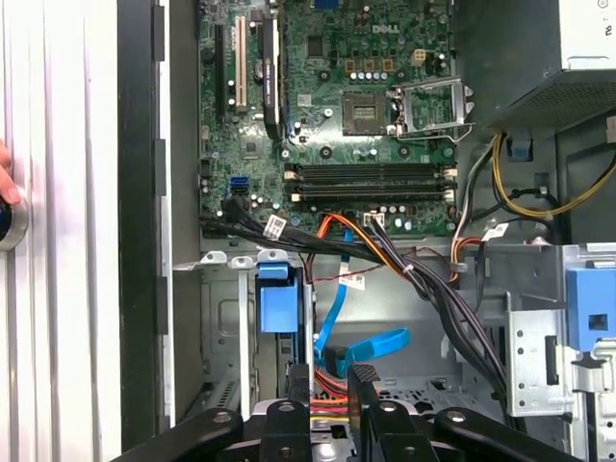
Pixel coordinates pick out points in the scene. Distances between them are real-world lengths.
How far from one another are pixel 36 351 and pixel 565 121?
21.14 inches

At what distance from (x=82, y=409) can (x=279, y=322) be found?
0.285 metres

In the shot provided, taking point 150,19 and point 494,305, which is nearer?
point 150,19

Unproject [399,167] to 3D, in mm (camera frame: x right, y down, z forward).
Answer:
(89, -64, 361)

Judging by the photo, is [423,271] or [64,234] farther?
[64,234]

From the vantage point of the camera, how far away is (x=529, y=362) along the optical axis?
8.57 inches

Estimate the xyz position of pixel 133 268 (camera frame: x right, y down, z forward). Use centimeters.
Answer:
(-9.2, 1.7, 20.3)

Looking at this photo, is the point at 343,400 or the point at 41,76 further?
the point at 41,76

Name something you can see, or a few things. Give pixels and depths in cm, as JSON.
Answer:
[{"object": "disk", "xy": [280, 306], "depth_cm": 22.1}]

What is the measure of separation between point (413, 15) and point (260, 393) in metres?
0.366

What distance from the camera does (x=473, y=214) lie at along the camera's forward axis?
14.83 inches

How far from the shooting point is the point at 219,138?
1.192 feet

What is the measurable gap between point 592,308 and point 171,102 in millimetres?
264

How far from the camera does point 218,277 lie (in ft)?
1.226

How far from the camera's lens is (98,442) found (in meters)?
0.376

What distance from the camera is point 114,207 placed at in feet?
1.247

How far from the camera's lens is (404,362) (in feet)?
1.241

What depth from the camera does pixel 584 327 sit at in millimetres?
210
